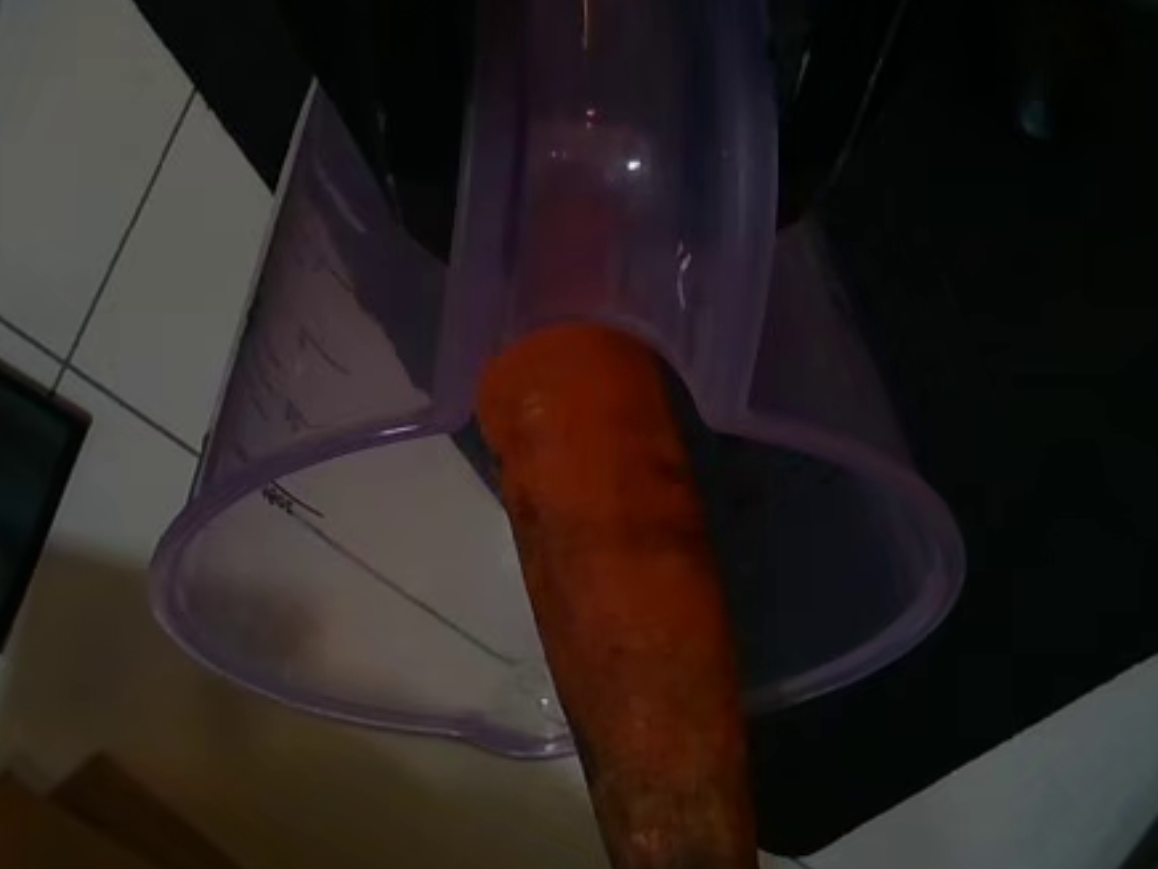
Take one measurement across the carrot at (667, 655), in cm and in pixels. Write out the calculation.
Real size ≈ 1.8 cm
Edge pixels: (556, 687), (732, 637)
Size in pixels = √((732 − 556)² + (687 − 637)²) = 183 px
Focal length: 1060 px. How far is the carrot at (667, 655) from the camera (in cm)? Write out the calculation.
Depth = focal length × real size / size in pixels = 1060 × 1.8 / 183 = 10.4 cm
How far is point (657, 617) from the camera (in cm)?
9.8
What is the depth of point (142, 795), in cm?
86.8
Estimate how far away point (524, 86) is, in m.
0.081
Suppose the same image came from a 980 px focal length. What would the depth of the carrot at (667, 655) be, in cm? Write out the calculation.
Depth = focal length × real size / size in pixels = 980 × 1.8 / 183 = 9.6 cm
